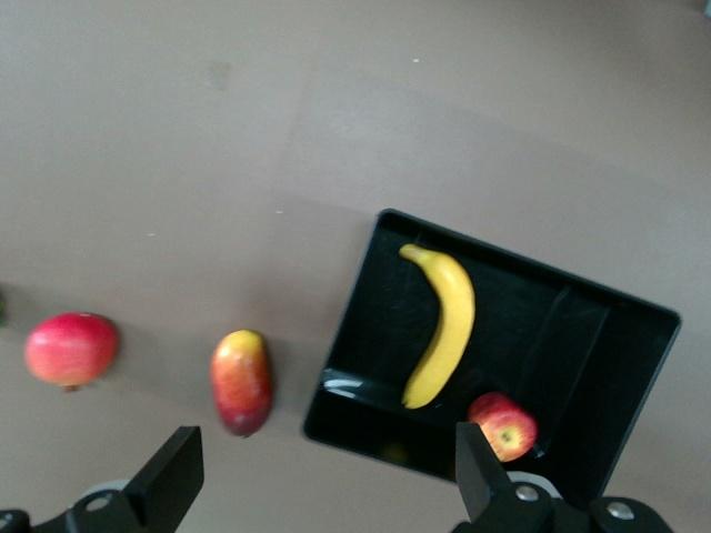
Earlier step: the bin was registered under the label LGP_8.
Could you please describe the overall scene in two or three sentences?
Several pieces of fruit are on a plain, dull grey-beige surface, seen from above. Some of them rest in a glossy black tray, while others lie outside it to the left. Dark gripper fingers reach in from the bottom edge of the view.
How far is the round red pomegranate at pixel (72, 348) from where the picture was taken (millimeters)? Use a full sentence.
The round red pomegranate at pixel (72, 348) appears at a camera distance of 437 mm.
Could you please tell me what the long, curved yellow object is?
It is a banana.
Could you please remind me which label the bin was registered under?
Label LGP_8
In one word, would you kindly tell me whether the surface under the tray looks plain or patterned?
Plain
